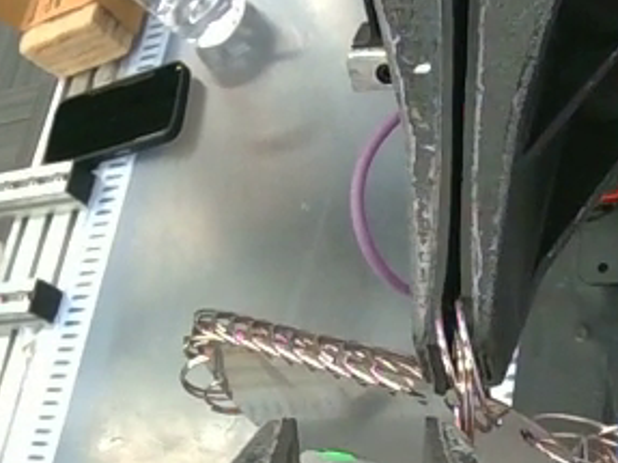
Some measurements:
Input: I'd like the distance from the camera to point column 283, row 78. Give it in inches. Number only.
Output: 29
Input: I'd like the distance from the camera to point column 509, row 164. Give it in inches. Number only.
Output: 6
Input: I'd like the distance from the camera to point column 296, row 302. Give it in inches. Number only.
Output: 25
Input: I'd like the distance from the camera to point column 451, row 393. Give it in inches. Number only.
Output: 6
Input: I'd like the distance from the camera to point column 481, row 315. Give it in inches. Number only.
Output: 6
